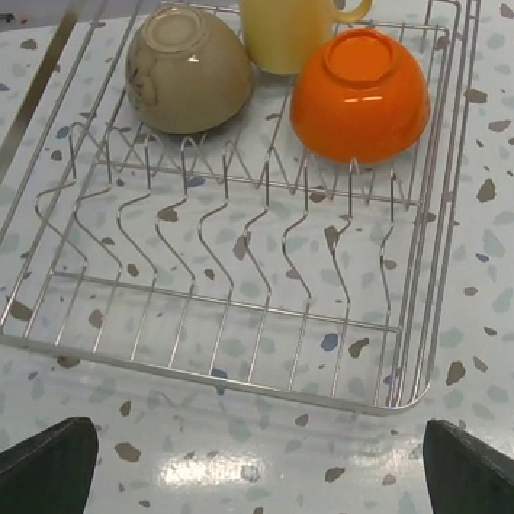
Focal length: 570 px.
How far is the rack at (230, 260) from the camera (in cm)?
43.9
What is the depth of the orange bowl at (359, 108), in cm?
45.0
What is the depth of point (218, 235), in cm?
47.6
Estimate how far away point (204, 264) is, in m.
0.47
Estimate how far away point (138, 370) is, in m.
0.41
